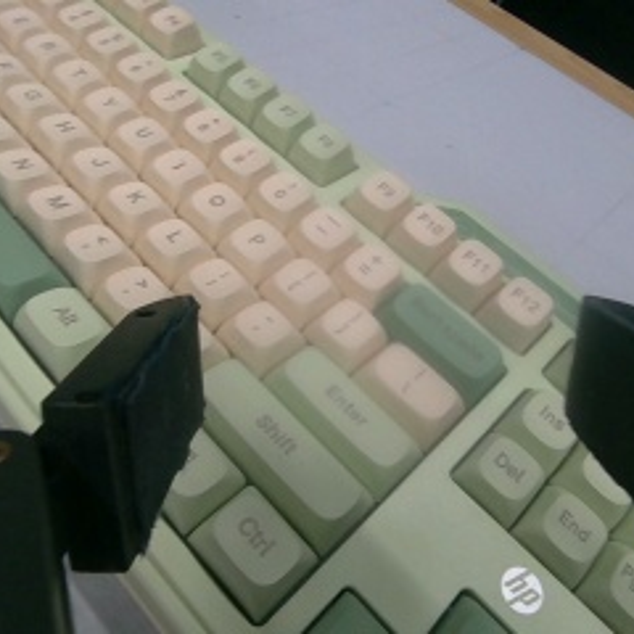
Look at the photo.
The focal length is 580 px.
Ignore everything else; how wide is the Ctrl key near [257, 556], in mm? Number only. 21
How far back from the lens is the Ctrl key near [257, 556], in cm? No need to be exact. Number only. 12
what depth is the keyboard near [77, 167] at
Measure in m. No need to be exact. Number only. 0.17
